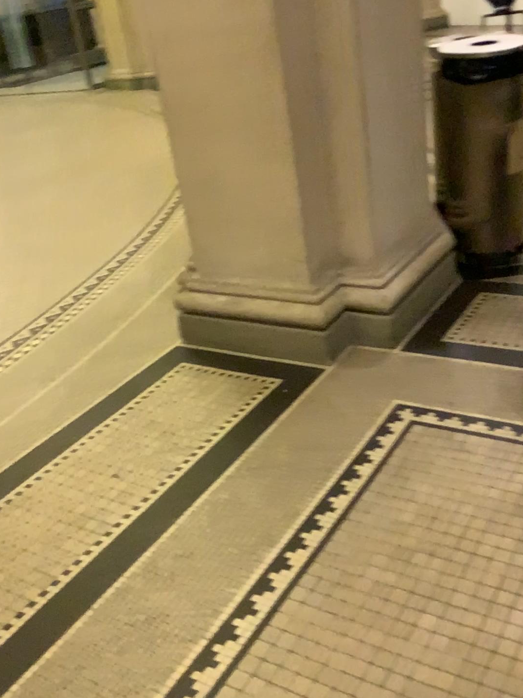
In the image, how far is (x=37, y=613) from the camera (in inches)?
74.9

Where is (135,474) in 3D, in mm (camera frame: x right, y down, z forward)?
(-388, 388, 2380)

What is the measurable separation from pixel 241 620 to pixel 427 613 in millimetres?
427

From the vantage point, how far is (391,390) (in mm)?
2592

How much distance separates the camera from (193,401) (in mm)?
2737

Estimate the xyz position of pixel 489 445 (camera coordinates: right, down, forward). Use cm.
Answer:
(67, 28, 224)

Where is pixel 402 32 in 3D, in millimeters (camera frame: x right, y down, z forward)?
(512, -1149, 2786)

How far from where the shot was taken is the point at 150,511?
86.8 inches

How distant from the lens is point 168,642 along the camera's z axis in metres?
1.75

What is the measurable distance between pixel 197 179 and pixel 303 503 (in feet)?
4.44

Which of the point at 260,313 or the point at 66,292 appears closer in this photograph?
the point at 260,313

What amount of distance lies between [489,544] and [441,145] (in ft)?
6.75

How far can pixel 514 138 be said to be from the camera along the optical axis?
10.0 feet

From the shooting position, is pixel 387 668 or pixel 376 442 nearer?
pixel 387 668

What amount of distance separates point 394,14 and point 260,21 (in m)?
0.56

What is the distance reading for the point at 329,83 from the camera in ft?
8.62

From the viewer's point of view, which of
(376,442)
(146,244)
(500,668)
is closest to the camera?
(500,668)

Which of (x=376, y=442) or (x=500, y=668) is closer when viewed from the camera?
(x=500, y=668)

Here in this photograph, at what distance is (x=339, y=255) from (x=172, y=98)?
840 millimetres

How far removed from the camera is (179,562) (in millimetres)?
1991

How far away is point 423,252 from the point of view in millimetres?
3128

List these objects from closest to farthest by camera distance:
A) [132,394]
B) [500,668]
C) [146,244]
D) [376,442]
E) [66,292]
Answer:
[500,668] → [376,442] → [132,394] → [66,292] → [146,244]

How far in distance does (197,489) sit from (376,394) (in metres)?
0.71
